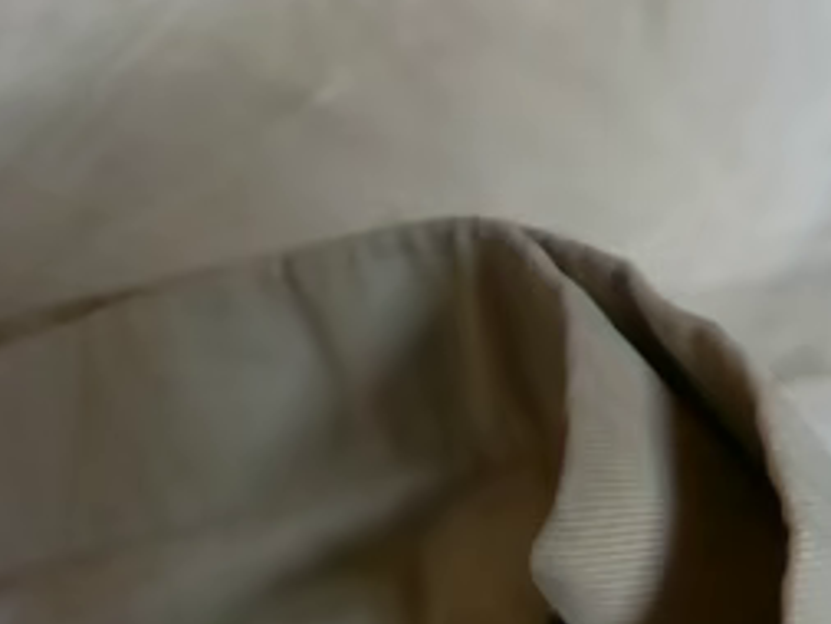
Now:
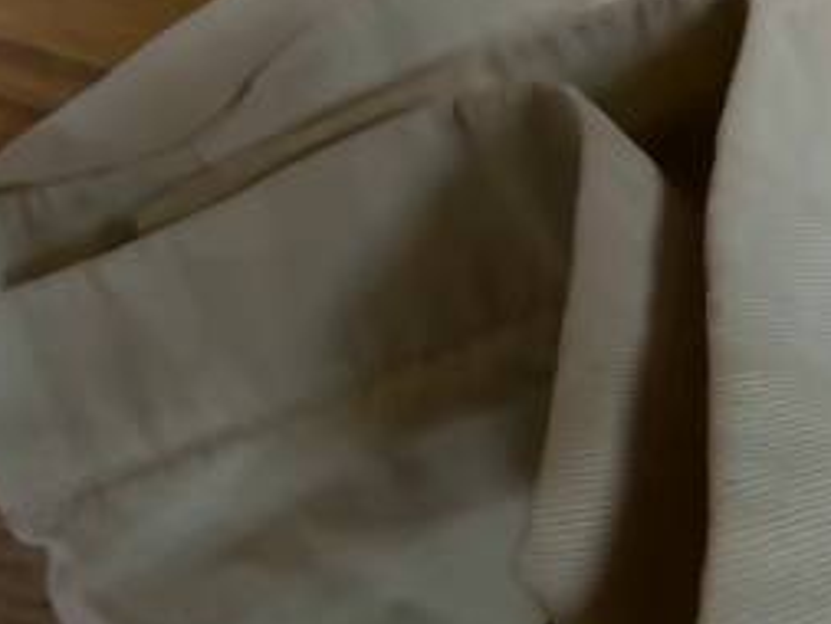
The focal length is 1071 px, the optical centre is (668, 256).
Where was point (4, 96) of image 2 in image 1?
out of view
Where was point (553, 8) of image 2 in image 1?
out of view
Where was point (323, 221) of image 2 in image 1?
out of view
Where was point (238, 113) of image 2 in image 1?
out of view
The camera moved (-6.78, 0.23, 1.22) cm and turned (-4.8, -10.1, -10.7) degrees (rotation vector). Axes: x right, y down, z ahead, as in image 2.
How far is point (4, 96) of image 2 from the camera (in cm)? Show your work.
Match in image 1: out of view, so can't triangulate
Depth ≈ 17.5 cm
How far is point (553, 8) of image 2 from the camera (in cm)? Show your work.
Match in image 1: out of view, so can't triangulate
Depth ≈ 18.6 cm
